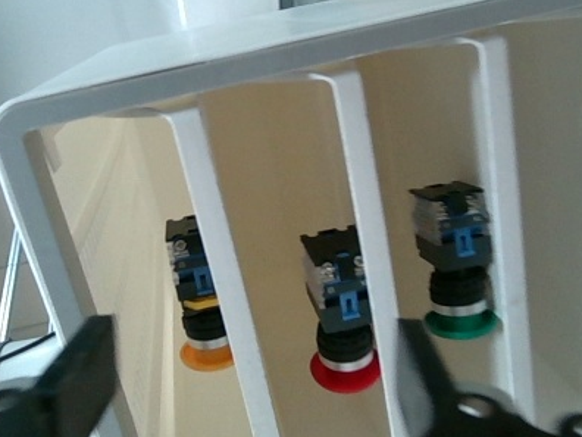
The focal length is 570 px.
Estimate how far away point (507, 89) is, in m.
0.249
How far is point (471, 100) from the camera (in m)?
0.277
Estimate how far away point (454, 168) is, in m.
0.310
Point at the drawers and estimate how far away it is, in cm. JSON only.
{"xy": [219, 224], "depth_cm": 23.3}
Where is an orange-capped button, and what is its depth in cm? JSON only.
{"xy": [202, 315], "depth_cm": 29.3}
